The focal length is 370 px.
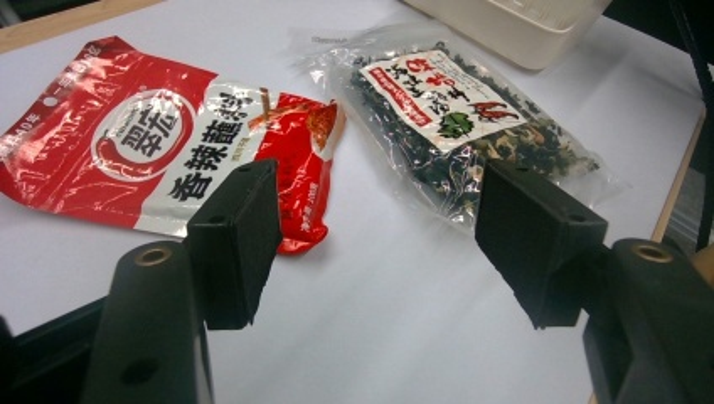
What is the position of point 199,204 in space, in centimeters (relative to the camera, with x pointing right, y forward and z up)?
(-10.2, 23.6, -0.1)

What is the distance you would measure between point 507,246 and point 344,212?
0.173 meters

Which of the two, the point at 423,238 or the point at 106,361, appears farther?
the point at 423,238

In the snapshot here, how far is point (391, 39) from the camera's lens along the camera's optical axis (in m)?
0.374

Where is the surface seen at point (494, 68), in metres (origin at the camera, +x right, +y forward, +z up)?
(0.148, 0.391, 0.144)

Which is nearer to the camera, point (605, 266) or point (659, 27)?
point (605, 266)

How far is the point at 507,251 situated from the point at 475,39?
0.381 m

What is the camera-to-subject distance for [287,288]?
8.82 inches

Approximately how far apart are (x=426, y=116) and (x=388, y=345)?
0.591ft

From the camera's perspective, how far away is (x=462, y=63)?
14.47 inches

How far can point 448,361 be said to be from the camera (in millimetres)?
211

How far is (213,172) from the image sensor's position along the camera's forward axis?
25.4 centimetres

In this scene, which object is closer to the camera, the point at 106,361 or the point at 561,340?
the point at 106,361

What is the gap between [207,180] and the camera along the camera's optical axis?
9.79 inches

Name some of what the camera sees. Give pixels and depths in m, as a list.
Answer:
- red packet (159, 142): 0.269 m

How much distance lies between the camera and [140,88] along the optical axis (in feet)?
0.944

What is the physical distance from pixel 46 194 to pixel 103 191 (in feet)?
0.103

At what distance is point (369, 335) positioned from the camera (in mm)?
214
